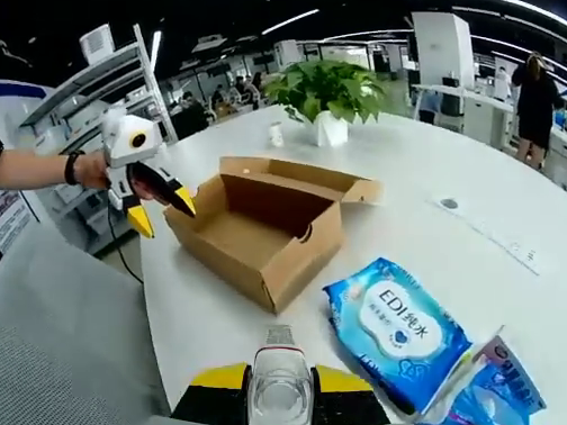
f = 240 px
Depth reading at pixel (252, 305)? Round it. Answer in a sentence.

It's 31 cm away.

farther from camera: the potted plant located at (330, 89) than the blue wipes pack located at (393, 324)?

yep

I'd like the distance from the camera to pixel (343, 263). Round it. Tell me briefly.

Estimated at 35 cm.

Between pixel (323, 88) and pixel (180, 72), which is further from where the shot was taken? Answer in a sentence.

Pixel (180, 72) is the farther one.

